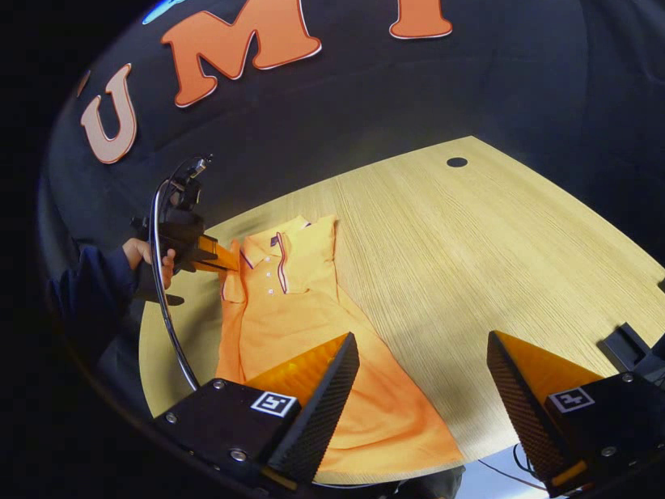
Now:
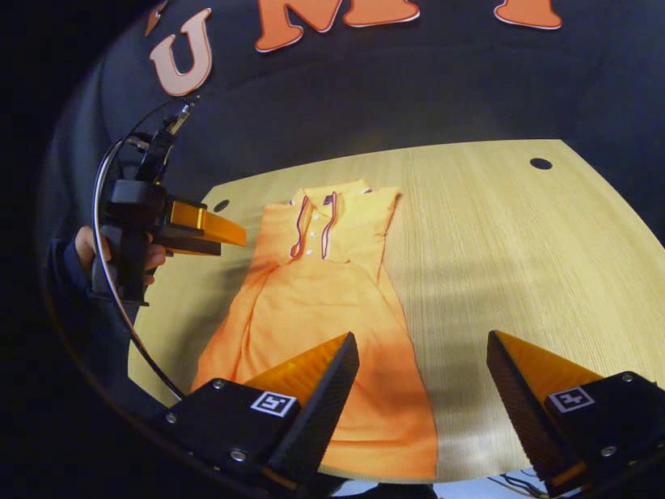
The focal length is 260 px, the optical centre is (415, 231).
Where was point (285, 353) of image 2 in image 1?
hidden
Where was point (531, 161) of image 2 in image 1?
[447, 162]
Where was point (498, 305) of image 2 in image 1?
[451, 296]
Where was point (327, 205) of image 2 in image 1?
[274, 245]
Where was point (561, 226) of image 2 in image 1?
[488, 213]
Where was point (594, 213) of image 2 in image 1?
[515, 195]
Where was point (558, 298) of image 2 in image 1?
[502, 275]
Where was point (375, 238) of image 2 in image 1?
[326, 264]
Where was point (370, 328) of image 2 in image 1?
hidden
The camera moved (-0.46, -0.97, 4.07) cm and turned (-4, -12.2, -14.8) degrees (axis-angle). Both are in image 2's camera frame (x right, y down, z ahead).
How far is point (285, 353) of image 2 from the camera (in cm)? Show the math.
Match in image 1: hidden, so can't triangulate
Depth ~ 25.4 cm
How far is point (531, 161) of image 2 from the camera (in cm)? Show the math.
Match in image 1: (447, 162)
Lens distortion: too large to triangulate
Depth ~ 54.6 cm
